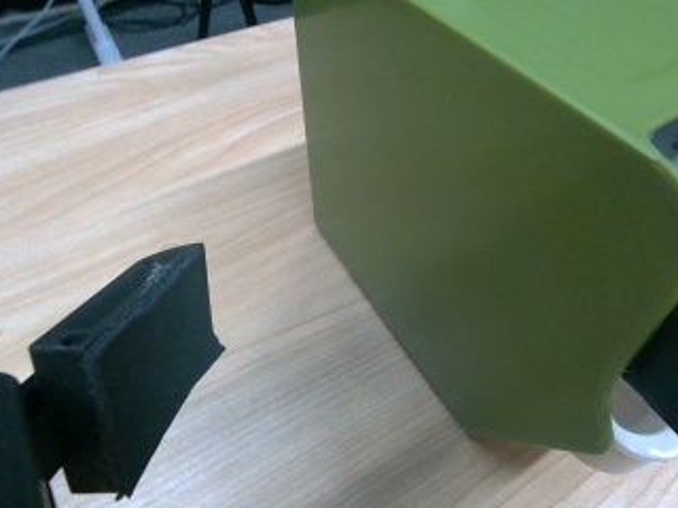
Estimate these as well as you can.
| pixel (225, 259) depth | 0.22 m |
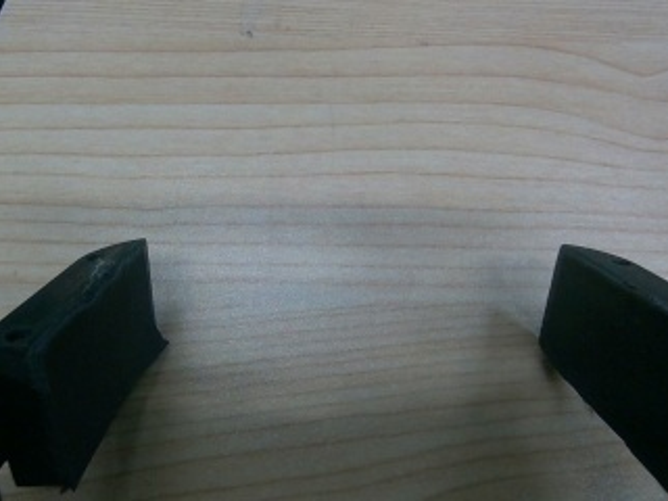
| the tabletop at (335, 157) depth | 0.12 m |
